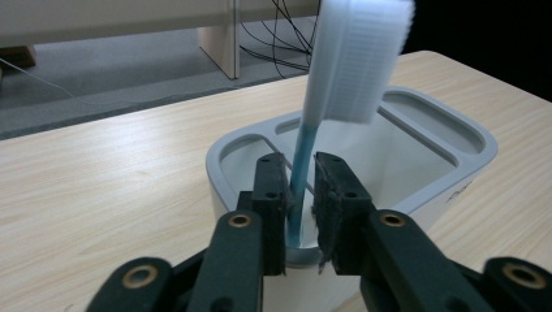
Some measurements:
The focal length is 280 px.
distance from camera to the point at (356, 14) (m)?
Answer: 0.061 m
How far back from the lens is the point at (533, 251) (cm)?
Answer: 23.7 cm
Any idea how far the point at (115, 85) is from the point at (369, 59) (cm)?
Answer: 183.7 cm
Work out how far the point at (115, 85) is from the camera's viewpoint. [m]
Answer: 1.599 m
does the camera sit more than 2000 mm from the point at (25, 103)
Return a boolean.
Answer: false
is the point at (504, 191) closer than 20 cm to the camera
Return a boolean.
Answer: false
